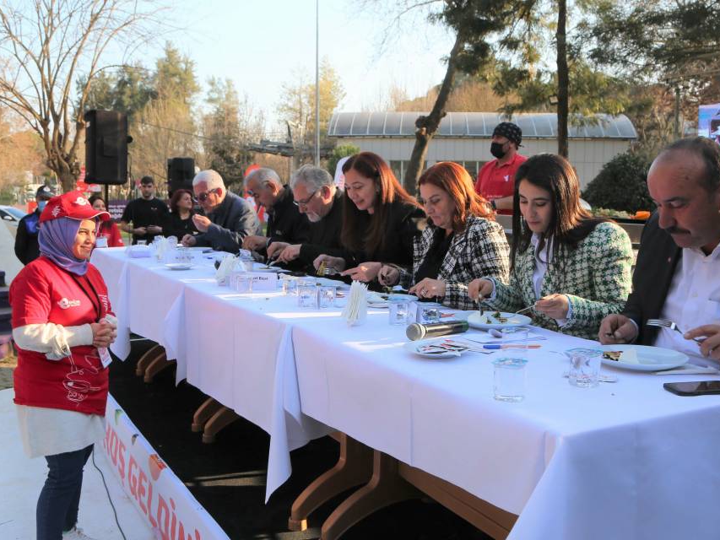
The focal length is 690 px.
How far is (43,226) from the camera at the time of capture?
2.51 meters

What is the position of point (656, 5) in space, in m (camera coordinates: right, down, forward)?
(6.15, -5.50, 14.36)

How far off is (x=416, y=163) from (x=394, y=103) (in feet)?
94.1

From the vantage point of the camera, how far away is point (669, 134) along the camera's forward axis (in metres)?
29.6

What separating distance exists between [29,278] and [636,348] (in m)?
2.04

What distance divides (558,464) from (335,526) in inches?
57.9

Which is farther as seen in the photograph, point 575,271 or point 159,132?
point 159,132

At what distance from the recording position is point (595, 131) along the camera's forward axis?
97.3ft

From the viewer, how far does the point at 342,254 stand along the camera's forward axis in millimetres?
4387

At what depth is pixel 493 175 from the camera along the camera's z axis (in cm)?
591

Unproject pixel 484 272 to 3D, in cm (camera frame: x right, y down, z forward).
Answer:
(58, 1, 322)

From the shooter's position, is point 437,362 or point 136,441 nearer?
point 437,362

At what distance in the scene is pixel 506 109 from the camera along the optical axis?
14.9 metres

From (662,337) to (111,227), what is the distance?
6.96m

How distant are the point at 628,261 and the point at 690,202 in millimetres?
751

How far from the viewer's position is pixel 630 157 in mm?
17371

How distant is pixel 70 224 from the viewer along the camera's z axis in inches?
98.3

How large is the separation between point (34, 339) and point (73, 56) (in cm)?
1547

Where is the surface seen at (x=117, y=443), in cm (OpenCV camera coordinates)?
(-125, 89, 356)

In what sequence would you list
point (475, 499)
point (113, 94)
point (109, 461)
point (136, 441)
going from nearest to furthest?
point (475, 499) < point (136, 441) < point (109, 461) < point (113, 94)

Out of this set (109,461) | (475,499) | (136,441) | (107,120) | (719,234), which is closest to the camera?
(719,234)

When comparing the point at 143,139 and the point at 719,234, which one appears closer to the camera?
the point at 719,234

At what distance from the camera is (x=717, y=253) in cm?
213
